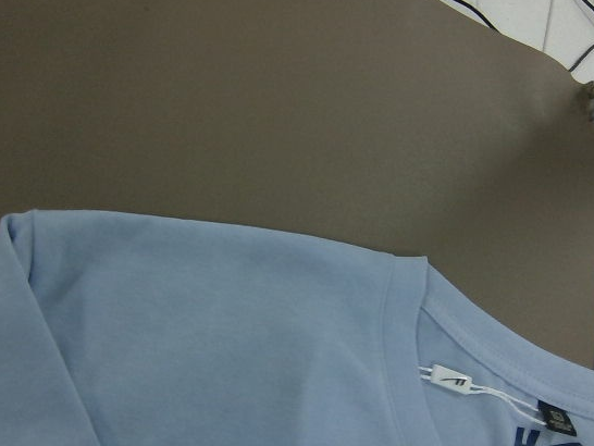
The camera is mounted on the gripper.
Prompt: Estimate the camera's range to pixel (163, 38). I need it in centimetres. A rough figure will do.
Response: 24 centimetres

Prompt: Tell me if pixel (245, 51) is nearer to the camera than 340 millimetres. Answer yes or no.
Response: Yes

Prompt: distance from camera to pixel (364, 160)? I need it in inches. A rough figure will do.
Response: 10 inches

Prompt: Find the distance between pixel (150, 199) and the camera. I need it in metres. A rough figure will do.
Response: 0.21 metres

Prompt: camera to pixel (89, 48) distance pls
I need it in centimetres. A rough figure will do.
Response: 22 centimetres

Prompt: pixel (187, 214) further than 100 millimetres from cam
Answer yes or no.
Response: Yes

